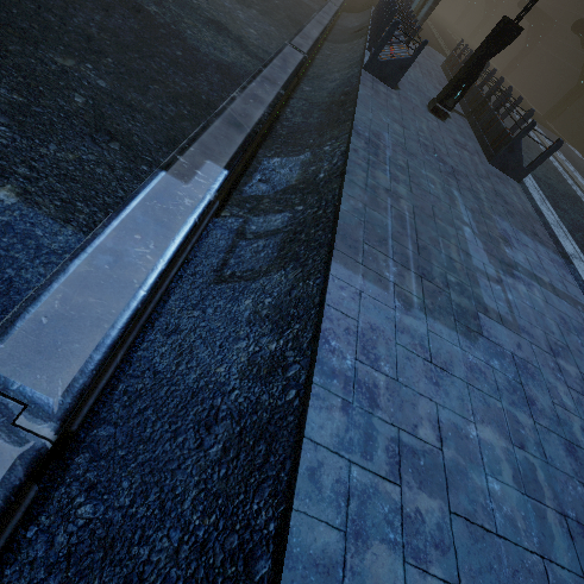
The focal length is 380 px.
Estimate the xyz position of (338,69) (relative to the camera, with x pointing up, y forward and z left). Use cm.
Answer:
(669, 1106, -137)

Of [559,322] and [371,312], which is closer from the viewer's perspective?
[371,312]

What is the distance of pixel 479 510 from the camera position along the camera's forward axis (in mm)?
2997

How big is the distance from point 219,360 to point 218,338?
10.3 inches

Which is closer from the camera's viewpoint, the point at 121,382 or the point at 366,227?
the point at 121,382

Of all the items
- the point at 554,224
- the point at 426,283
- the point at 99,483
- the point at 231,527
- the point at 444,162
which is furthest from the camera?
the point at 554,224

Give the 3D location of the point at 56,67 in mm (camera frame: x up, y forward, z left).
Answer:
(3344, 5156, 3501)

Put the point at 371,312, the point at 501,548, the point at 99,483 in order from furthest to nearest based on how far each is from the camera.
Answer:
1. the point at 371,312
2. the point at 501,548
3. the point at 99,483

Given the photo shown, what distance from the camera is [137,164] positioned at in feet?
15.9

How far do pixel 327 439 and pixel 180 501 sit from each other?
1062 mm

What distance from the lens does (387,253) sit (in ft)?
14.9

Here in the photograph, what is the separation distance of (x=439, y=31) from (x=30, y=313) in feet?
129

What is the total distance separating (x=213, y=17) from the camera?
9790mm

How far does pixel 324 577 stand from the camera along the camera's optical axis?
215cm

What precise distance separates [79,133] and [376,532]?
5256 mm

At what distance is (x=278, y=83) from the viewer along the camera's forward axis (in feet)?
23.4

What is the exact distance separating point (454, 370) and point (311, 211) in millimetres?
2540

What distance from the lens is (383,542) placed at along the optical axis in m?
2.45

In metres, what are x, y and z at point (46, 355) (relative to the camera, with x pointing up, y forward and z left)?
(-0.39, 2.33, 1.56)

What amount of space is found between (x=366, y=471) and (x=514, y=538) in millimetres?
1286

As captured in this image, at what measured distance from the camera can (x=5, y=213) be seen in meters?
3.48

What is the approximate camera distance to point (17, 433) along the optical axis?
2041 millimetres

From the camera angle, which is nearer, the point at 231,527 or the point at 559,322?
the point at 231,527
